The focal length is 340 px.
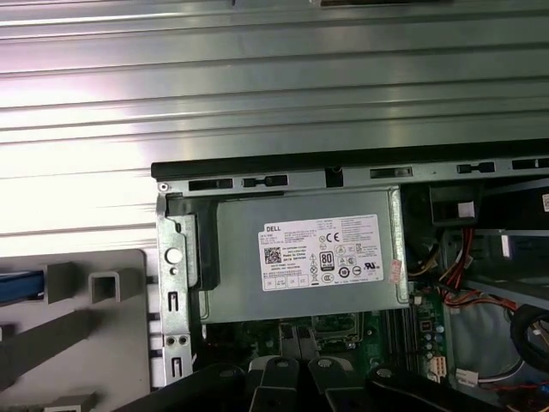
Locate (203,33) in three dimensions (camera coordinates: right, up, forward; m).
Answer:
(-0.080, 0.201, 0.382)

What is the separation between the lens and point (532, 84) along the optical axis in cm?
38.6

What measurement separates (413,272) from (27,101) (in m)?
0.451

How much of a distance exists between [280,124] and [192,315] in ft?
0.795

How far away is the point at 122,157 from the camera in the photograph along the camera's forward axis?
37.3cm

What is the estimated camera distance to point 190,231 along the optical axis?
20.1cm

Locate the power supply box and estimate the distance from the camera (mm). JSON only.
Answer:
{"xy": [304, 262], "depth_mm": 215}

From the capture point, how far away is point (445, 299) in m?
0.333

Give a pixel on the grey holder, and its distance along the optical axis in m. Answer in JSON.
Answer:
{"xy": [120, 360], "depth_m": 0.355}

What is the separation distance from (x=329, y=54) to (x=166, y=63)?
0.184 m

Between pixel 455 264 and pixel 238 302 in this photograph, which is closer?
pixel 238 302

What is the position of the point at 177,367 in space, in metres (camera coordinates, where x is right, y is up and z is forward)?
(-0.056, -0.091, 0.195)

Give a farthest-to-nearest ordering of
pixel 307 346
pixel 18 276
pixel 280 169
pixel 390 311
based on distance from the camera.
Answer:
pixel 390 311 → pixel 18 276 → pixel 280 169 → pixel 307 346

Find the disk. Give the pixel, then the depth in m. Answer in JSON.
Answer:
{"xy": [17, 286], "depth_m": 0.292}

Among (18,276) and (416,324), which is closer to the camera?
(18,276)

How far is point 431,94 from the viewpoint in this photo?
383 mm

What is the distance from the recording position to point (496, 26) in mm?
388

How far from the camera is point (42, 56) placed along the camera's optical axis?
1.241 ft

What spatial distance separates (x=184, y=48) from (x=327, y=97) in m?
0.171

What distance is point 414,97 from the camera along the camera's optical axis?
0.382m
